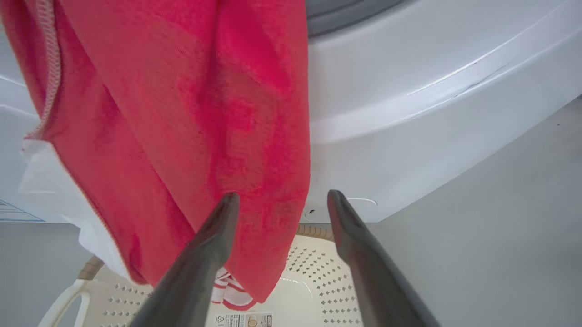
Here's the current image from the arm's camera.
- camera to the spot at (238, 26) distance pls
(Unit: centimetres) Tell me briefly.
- Looks like 9.0 cm.
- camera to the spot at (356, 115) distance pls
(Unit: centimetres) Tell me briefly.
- Looks like 18.2 cm.
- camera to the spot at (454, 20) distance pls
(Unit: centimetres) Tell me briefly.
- Looks like 13.2 cm.
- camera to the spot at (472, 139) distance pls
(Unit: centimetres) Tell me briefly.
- Looks like 21.9 cm.
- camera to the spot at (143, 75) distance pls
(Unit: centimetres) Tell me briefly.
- Looks like 9.6 cm.
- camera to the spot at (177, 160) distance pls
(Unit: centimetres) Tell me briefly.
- Looks like 11.7 cm.
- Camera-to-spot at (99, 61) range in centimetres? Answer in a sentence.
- It's roughly 9.3 cm from the lens.
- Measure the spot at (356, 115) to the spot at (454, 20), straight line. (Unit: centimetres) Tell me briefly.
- 8.4 cm
